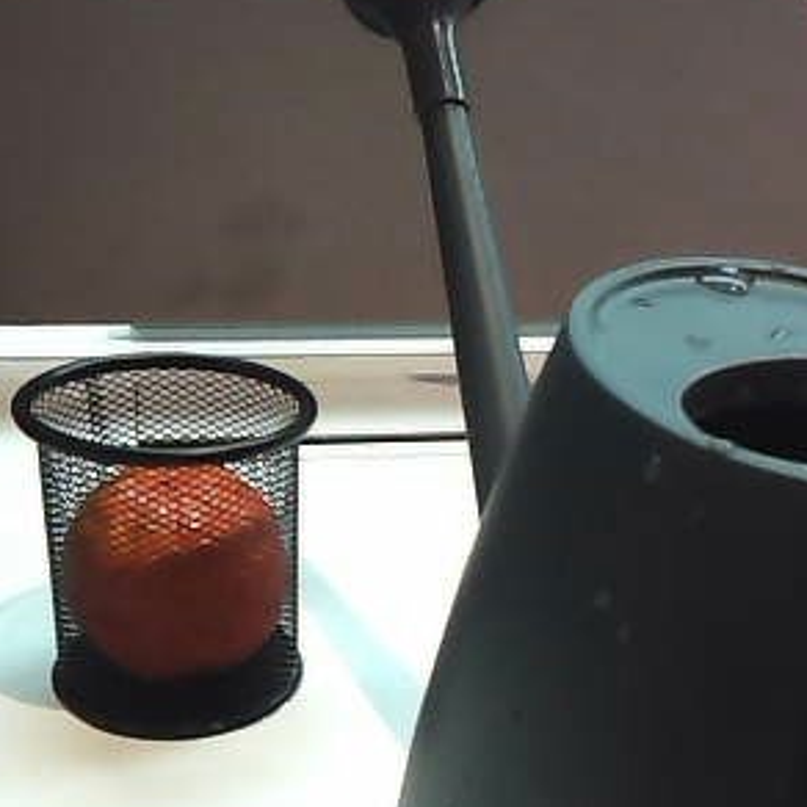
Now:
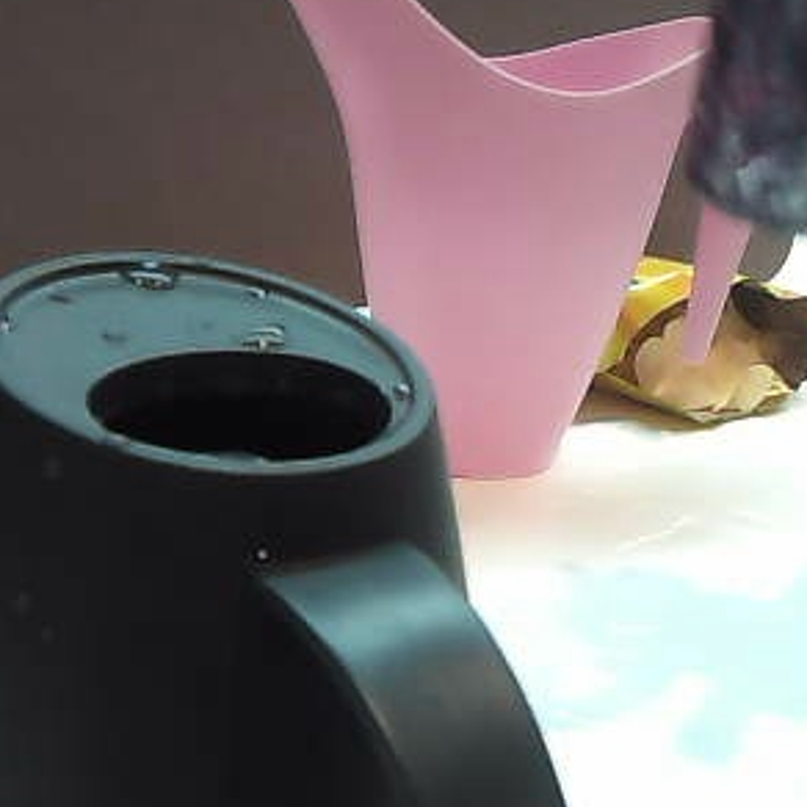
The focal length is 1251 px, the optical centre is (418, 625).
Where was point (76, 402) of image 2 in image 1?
[672, 405]
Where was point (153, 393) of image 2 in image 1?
[730, 400]
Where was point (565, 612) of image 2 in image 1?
out of view
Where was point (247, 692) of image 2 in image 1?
out of view
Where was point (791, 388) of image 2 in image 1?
out of view
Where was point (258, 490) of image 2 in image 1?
out of view
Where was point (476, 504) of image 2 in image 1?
out of view
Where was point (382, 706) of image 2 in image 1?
out of view
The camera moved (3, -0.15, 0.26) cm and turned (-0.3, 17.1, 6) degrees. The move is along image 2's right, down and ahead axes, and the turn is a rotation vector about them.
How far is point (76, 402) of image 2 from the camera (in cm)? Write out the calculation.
In image 1: (672, 405)
Lens distortion: small
With the camera's turn undone = (672, 405) rotated by (0.3, -17.1, -6) degrees = (271, 395)
Shift in x = 271 - 76 = 195 px
Pixels from centre = 271 - 418 = -147 px
Depth = (focal length × move right - pixels from centre × move ahead) / shift = (1251 × 3 - (-147) × 0.26) / 195 = (3753 - (-38.22)) / 195 = 3791.22 / 195 = 19.4 cm
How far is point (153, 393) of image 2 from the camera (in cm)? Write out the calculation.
In image 1: (730, 400)
Lens distortion: small
With the camera's turn undone = (730, 400) rotated by (0.3, -17.1, -6) degrees = (326, 388)
Shift in x = 326 - 153 = 173 px
Pixels from centre = 326 - 418 = -92 px
Depth = (focal length × move right - pixels from centre × move ahead) / shift = (1251 × 3 - (-92) × 0.26) / 173 = (3753 - (-23.92)) / 173 = 3776.92 / 173 = 21.8 cm
